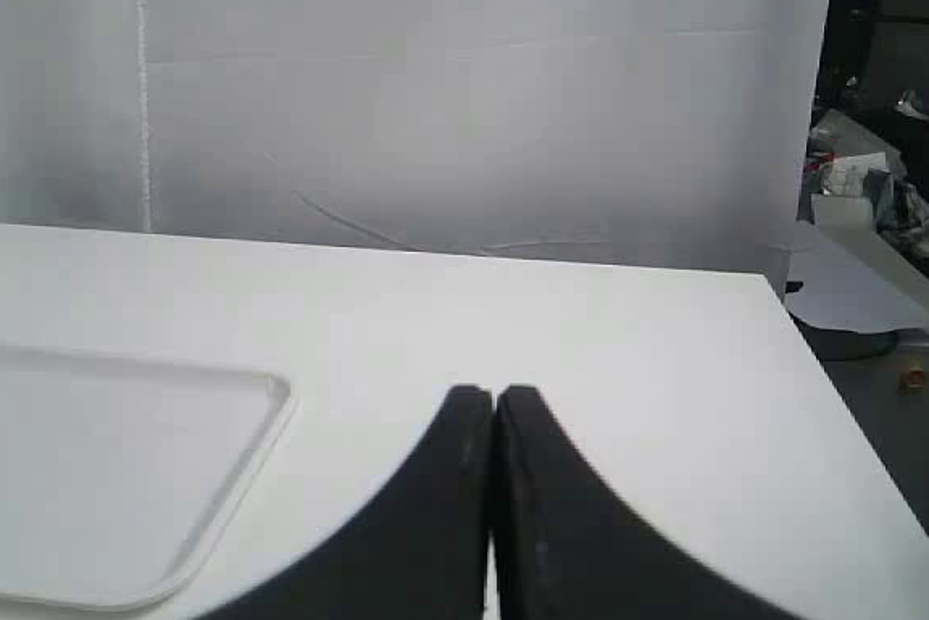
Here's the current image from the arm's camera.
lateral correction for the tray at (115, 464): left
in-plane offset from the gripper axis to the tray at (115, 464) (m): 0.199 left, then 0.182 down
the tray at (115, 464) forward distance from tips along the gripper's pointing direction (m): 0.273
